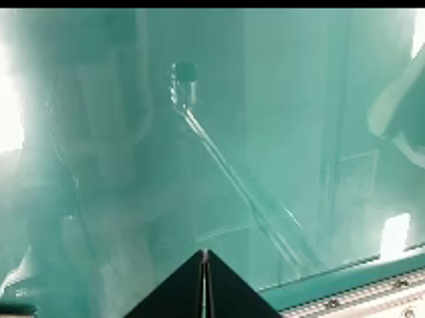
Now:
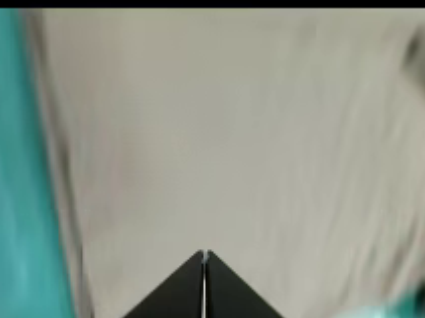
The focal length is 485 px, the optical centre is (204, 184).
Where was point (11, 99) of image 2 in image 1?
out of view
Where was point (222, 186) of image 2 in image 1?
out of view
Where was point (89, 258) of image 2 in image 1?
out of view
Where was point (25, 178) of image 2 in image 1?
out of view
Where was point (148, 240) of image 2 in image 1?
out of view
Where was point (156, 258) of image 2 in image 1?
out of view
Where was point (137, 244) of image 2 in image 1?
out of view
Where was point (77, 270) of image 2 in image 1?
out of view
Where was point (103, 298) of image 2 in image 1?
out of view
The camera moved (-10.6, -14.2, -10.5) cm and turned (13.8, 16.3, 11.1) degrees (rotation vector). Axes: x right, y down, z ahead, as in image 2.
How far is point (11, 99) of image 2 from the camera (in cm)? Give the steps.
In image 1: out of view, so can't triangulate
Depth: about 25.8 cm
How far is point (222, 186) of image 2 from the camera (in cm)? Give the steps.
In image 1: out of view, so can't triangulate
Depth: about 34.8 cm
